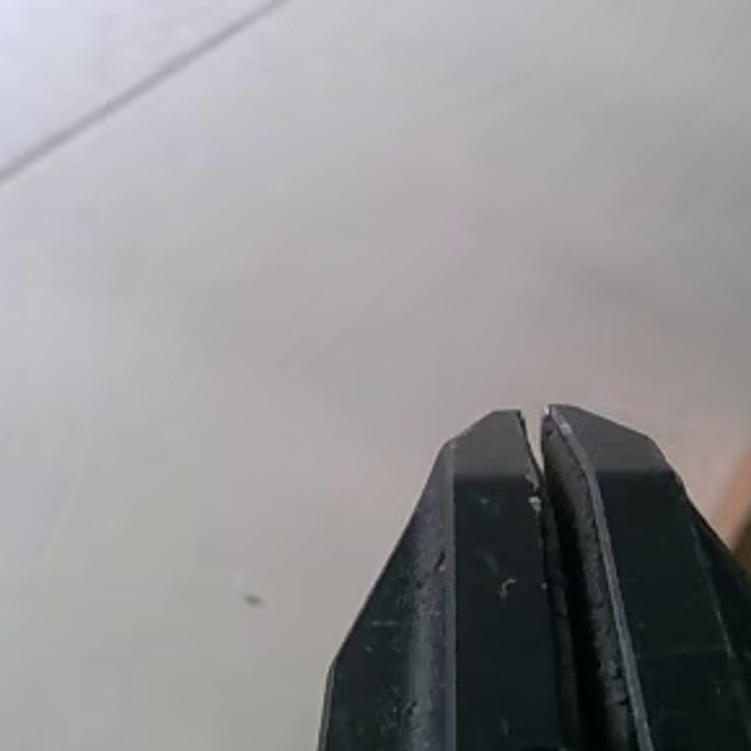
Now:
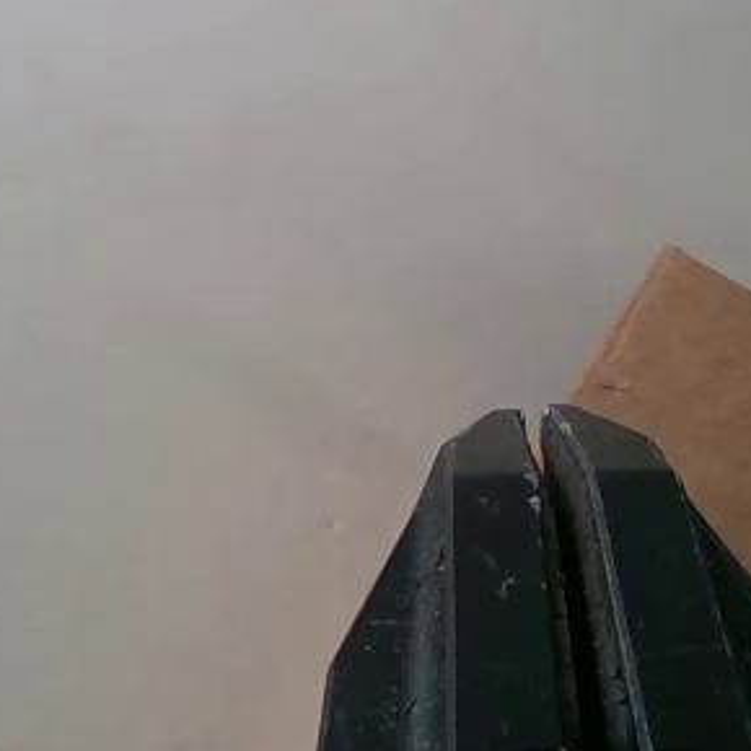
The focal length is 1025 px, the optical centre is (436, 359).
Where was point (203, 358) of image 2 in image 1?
[499, 359]
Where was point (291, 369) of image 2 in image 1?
[565, 362]
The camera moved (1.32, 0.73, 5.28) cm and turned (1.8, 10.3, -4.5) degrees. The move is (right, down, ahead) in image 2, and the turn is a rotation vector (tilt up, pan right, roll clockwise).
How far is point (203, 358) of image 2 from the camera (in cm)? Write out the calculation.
Same point in image 1: (499, 359)
Lens distortion: small
Without the rotation = (499, 359) rotated by (-1.8, -10.3, 4.5) degrees = (313, 389)
Disparity in x = 313 - 203 = 110 px
Pixels from centre = 313 - 436 = -123 px
Depth = (focal length * move right - pixels from centre * move ahead) / disparity = (1025 * 1.32 - (-123) * 5.28) / 110 = (1353 - (-649.44)) / 110 = 2002.44 / 110 = 18.2 cm
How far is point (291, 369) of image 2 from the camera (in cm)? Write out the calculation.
Same point in image 1: (565, 362)
Lens distortion: small
Without the rotation = (565, 362) rotated by (-1.8, -10.3, 4.5) degrees = (378, 397)
Disparity in x = 378 - 291 = 87 px
Pixels from centre = 378 - 436 = -58 px
Depth = (focal length * move right - pixels from centre * move ahead) / disparity = (1025 * 1.32 - (-58) * 5.28) / 87 = (1353 - (-306.24)) / 87 = 1659.24 / 87 = 19.1 cm
